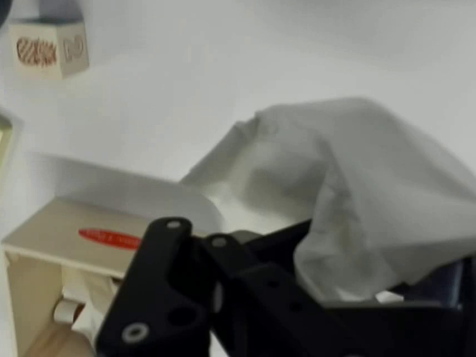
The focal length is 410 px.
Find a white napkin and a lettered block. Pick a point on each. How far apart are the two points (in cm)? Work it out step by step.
White napkin: at (376, 218), depth ≈ 12.2 cm
Lettered block: at (49, 42), depth ≈ 23.2 cm
Difference across the image ≈ 17.4 cm
Depth difference = 23.2 - 12.2 = 11.0 cm
Total distance = sqrt(difference across the image^2 + depth difference^2) = sqrt(17.4^2 + 11.0^2) = 20.6 cm
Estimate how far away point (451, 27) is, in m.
0.225
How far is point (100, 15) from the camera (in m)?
0.251
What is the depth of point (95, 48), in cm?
26.0
